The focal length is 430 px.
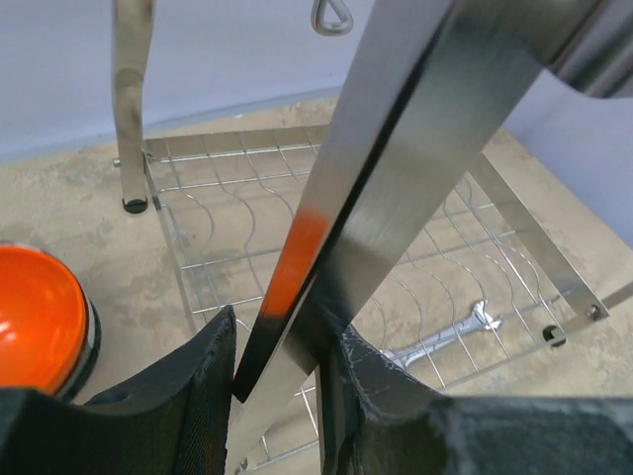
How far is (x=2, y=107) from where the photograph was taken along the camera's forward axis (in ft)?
1.28

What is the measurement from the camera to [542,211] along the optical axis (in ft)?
1.94

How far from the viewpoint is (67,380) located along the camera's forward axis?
0.787 ft

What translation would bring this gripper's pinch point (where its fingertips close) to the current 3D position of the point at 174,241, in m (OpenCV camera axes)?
(-0.126, -0.022, 0.259)

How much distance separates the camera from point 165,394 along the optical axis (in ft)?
0.24

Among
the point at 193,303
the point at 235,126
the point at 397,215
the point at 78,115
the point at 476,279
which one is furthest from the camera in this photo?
the point at 235,126

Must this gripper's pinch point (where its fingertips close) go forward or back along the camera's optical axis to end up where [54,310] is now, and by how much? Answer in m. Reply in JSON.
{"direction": "forward", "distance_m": 0.105}

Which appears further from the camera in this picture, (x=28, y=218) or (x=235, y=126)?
(x=235, y=126)

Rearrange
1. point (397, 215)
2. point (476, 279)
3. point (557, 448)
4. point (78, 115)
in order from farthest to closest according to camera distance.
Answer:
point (476, 279), point (78, 115), point (397, 215), point (557, 448)

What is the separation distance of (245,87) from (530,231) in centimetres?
40.5

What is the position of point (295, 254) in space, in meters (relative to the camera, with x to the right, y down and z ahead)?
(-0.005, 0.004, 0.092)

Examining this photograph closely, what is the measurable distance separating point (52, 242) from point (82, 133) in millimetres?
141

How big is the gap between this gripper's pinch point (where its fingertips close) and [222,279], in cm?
26.2

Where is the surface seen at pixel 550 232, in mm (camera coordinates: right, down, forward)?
(312, -7, 571)

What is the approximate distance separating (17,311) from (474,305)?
412 millimetres

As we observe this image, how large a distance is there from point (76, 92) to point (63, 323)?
0.28m

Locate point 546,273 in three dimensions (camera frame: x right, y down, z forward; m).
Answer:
(0.281, 0.044, 0.522)

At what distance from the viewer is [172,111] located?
0.50m

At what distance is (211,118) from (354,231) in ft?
1.59

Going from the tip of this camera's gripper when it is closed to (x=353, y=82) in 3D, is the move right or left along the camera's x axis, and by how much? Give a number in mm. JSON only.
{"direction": "right", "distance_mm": 17}

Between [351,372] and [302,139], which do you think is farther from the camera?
[302,139]

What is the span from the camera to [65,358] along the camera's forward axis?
0.752 ft

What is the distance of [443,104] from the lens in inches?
2.44

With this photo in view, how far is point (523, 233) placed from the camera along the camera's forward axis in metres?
0.55

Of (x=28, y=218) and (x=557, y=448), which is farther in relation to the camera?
(x=28, y=218)

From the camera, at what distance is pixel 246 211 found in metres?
0.45

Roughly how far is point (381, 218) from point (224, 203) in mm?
388
